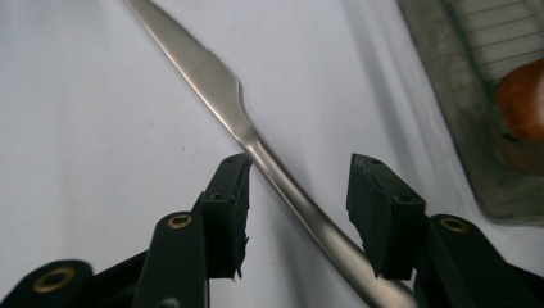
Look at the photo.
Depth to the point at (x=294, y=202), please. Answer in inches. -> 5.2 inches.
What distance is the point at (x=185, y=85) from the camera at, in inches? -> 5.8 inches.
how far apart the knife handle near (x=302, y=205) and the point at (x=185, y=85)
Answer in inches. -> 3.4 inches.
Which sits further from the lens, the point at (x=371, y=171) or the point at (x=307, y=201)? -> The point at (x=307, y=201).
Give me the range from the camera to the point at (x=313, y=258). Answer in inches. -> 5.2 inches.
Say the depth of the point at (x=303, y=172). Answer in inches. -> 5.5 inches.
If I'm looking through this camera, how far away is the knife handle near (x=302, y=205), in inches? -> 5.2 inches.
